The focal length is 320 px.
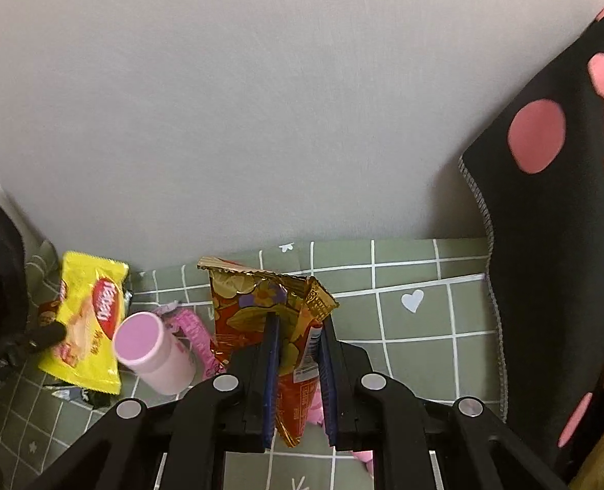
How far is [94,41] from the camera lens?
136 millimetres

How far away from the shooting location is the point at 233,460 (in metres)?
0.183

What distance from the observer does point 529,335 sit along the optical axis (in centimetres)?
12.6

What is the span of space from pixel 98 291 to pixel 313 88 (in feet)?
0.781

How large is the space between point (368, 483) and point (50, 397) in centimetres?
30.7

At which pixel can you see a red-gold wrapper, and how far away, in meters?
[265, 309], 0.125 meters

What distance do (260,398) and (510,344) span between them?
0.138 m

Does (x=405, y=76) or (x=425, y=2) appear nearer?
(x=425, y=2)

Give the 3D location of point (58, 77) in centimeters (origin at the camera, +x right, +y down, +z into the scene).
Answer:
(-17.0, -11.8, 15.0)

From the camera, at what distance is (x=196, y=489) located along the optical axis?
0.135 feet

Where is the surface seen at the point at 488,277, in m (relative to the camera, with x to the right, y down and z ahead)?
(0.102, 0.018, 0.151)

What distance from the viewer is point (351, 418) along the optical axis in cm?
6.7

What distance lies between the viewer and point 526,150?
12.7cm

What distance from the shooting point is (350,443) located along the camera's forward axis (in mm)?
63

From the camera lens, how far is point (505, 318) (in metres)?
0.140

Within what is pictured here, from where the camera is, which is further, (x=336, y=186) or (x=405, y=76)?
(x=336, y=186)

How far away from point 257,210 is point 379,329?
0.120 m

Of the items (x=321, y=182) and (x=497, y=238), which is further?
(x=321, y=182)
